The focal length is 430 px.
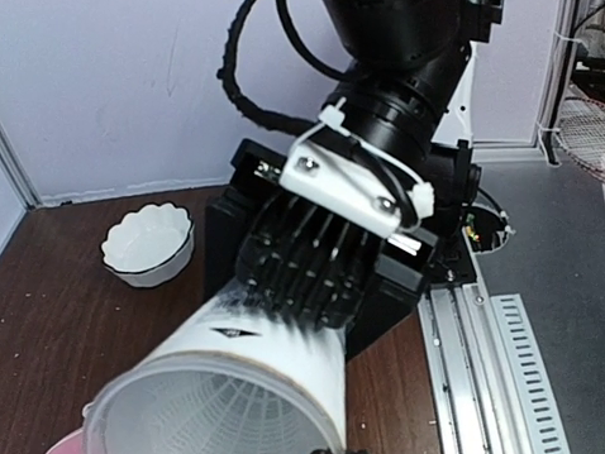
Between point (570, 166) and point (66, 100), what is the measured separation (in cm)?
88.9

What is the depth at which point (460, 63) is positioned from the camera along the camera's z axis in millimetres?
197

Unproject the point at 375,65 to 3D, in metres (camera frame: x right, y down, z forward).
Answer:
(0.031, -0.071, 0.175)

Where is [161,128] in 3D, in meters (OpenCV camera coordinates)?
(-0.247, -0.173, 0.707)

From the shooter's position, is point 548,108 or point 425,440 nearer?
point 425,440

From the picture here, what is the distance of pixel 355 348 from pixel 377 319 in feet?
0.062

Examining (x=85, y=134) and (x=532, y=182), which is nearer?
(x=532, y=182)

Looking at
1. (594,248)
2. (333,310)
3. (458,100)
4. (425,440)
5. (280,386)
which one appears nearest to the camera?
(280,386)

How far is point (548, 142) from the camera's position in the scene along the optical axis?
66.0 centimetres

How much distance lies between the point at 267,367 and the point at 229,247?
10.5cm

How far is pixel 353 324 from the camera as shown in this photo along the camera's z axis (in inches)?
7.31

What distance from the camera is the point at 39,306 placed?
553mm

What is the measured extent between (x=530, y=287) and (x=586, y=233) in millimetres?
152

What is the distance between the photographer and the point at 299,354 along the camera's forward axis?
0.330 feet

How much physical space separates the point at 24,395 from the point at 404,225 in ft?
1.791

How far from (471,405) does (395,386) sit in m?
0.081

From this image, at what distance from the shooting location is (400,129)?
0.184 m

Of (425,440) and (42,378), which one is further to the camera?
(42,378)

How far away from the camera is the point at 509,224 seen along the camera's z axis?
551mm

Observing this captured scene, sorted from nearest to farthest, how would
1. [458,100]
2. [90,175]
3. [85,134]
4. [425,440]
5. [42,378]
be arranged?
[425,440] < [458,100] < [42,378] < [85,134] < [90,175]

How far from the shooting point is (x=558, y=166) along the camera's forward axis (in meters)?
0.636

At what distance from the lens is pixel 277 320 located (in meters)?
0.112

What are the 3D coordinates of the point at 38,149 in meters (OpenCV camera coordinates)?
(-0.523, -0.157, 0.729)
